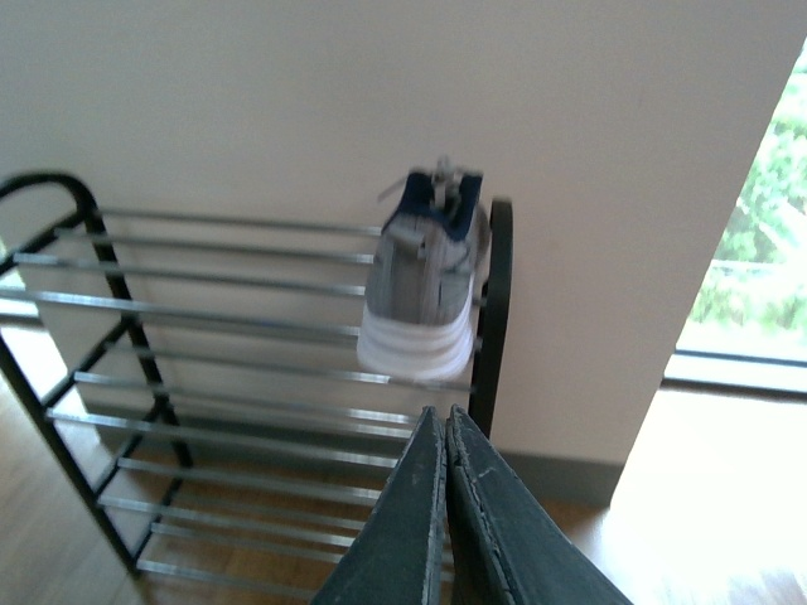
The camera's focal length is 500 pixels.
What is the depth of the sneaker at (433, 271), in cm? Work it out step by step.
Actual span ≈ 7.2 cm
Endpoints: (373, 263), (475, 277)
Apparent span = √((475 - 373)² + (277 - 263)²) = 103 px
Distance = focal length × actual span / apparent span = 500 × 7.2 / 103 = 35.0 cm
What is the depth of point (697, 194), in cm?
49.8
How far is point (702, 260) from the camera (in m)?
0.537
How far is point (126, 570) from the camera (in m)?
0.753
